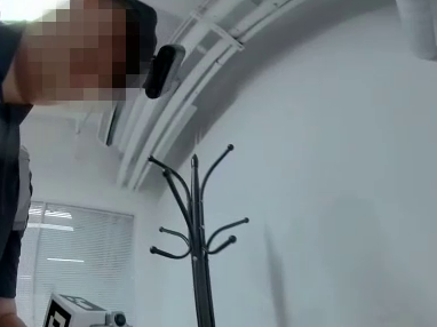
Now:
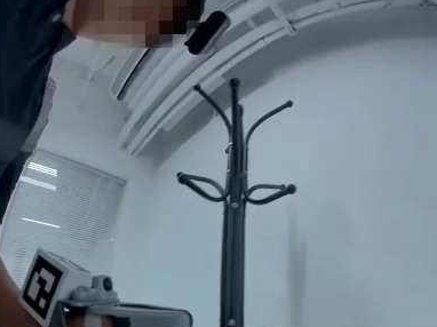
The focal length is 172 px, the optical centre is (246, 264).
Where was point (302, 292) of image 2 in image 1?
[284, 304]
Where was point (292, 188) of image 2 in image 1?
[232, 238]
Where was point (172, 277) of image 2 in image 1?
[185, 298]
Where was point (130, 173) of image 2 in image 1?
[136, 208]
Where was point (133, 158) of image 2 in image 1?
[135, 194]
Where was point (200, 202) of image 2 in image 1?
hidden
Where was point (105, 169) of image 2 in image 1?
[113, 209]
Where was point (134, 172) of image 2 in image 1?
[139, 206]
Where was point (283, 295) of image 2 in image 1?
[269, 308]
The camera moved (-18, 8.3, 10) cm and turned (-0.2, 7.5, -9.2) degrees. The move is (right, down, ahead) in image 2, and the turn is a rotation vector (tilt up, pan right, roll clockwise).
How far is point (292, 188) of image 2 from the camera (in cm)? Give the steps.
Match in image 1: (232, 238)
Lens distortion: too large to triangulate
Estimated depth ≈ 34.0 cm
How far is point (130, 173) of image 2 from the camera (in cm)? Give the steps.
Match in image 1: (136, 208)
Lens distortion: too large to triangulate
Estimated depth ≈ 161.3 cm
